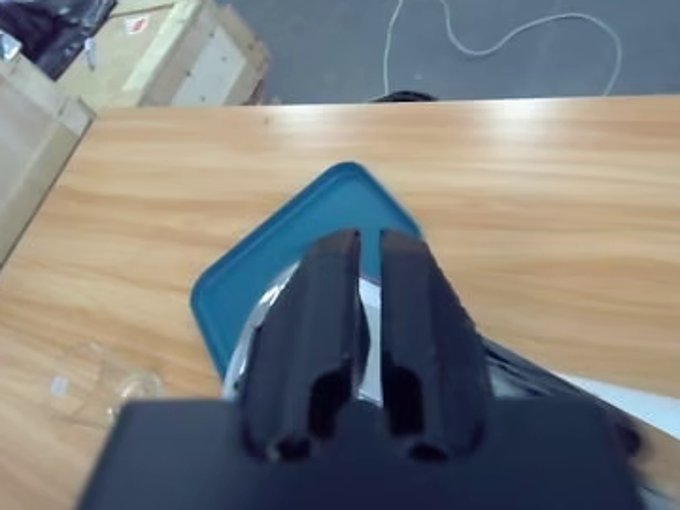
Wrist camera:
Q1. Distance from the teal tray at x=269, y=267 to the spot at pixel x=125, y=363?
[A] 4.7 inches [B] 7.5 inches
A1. [B]

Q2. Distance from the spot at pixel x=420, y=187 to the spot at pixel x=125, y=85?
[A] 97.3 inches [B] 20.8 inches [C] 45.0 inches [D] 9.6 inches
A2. [C]

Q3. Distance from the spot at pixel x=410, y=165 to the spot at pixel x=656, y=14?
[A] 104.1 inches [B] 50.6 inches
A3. [B]

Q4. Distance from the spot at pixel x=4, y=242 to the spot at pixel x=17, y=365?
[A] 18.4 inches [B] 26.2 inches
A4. [A]

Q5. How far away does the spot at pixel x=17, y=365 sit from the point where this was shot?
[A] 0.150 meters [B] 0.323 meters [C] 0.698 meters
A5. [C]

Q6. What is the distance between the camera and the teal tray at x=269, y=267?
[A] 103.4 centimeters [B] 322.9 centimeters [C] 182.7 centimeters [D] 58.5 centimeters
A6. [D]

